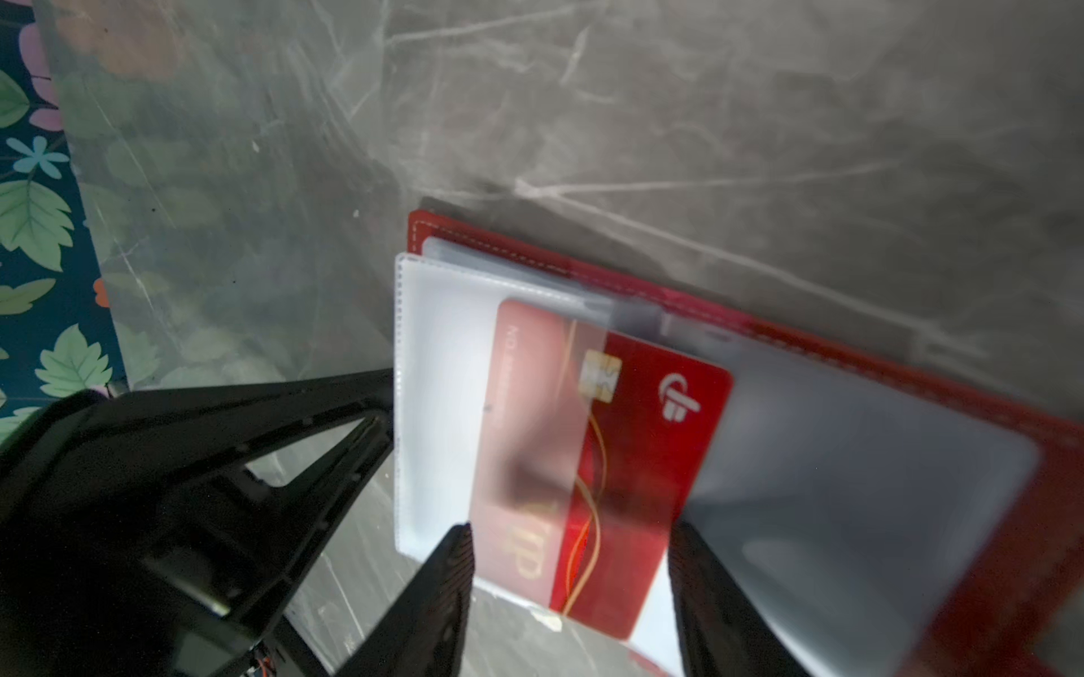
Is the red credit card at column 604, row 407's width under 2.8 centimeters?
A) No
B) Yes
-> A) No
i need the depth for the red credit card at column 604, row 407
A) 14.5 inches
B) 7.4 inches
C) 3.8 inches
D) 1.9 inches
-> C) 3.8 inches
